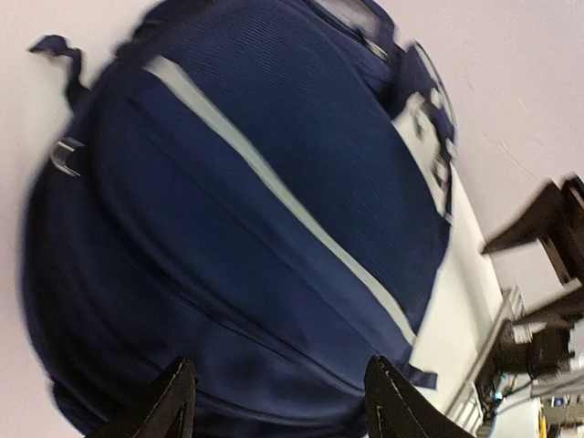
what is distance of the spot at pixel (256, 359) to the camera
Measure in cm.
14.1

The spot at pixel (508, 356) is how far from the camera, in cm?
40.2

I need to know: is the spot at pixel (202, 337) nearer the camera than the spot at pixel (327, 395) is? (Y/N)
Y

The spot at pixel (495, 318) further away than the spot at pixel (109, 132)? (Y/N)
Y

